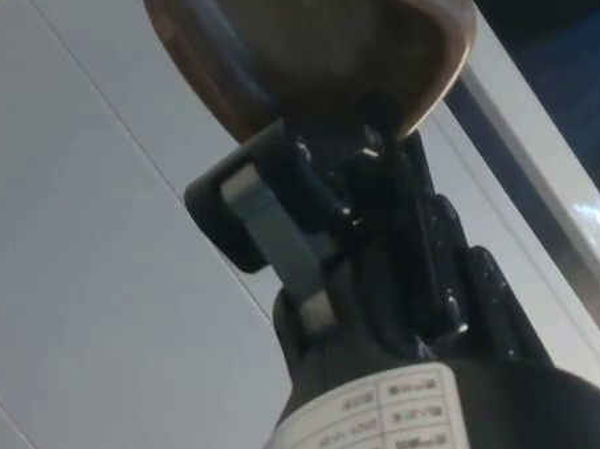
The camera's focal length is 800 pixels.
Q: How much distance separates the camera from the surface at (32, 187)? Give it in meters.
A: About 1.220 meters.
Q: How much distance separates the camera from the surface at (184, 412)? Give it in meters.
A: About 1.296 meters.
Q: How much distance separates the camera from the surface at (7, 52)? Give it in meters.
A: About 1.171 meters.
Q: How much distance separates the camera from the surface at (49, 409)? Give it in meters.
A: About 1.264 meters.
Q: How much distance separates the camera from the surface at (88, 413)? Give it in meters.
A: About 1.274 meters.
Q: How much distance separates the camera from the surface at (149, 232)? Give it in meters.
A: About 1.254 meters.
